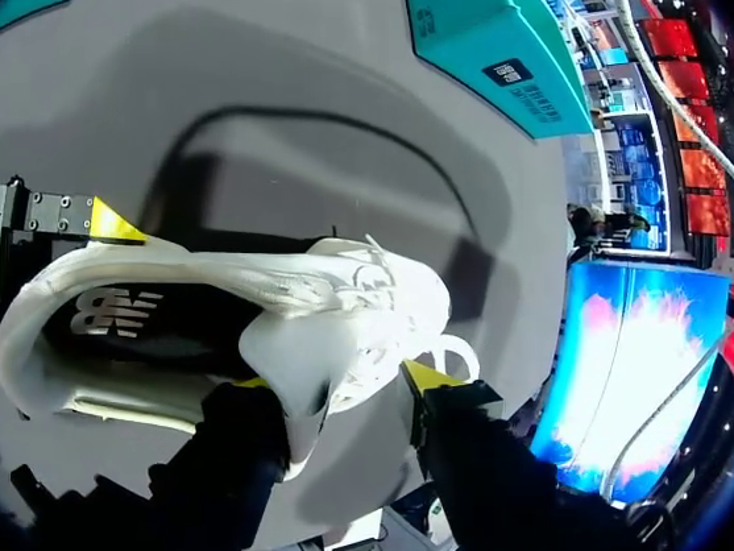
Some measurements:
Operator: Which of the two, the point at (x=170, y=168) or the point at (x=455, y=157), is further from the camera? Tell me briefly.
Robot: Probably the point at (x=455, y=157).
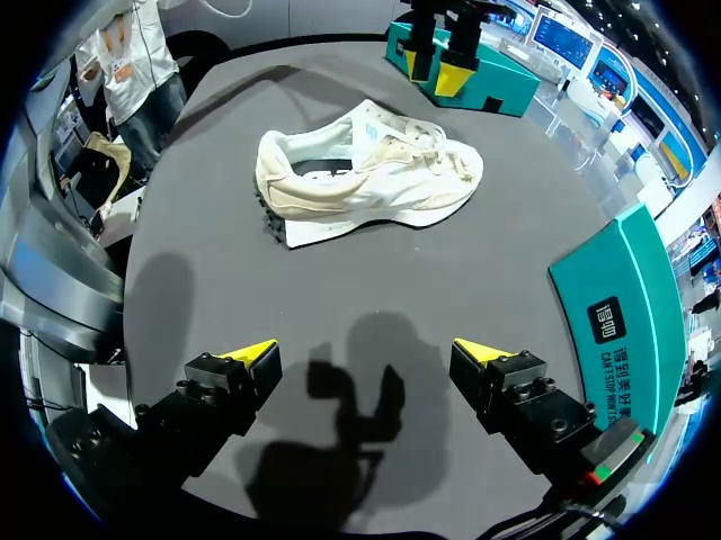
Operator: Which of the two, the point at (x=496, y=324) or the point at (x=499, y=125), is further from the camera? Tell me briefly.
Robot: Probably the point at (x=499, y=125).
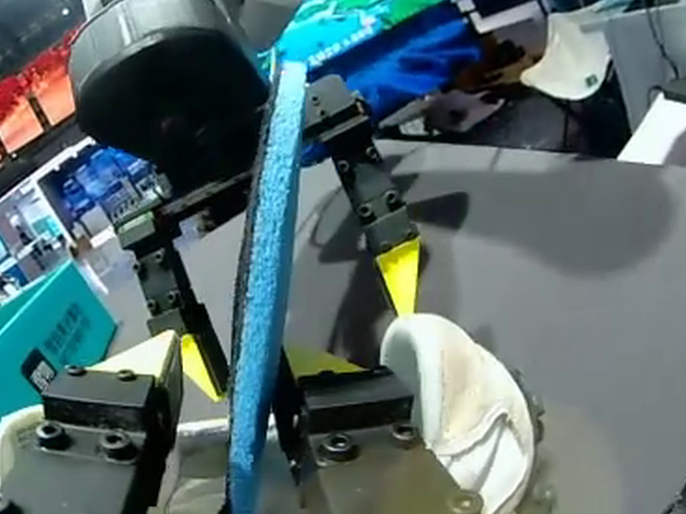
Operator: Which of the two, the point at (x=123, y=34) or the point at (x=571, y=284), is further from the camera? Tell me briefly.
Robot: Probably the point at (x=571, y=284).
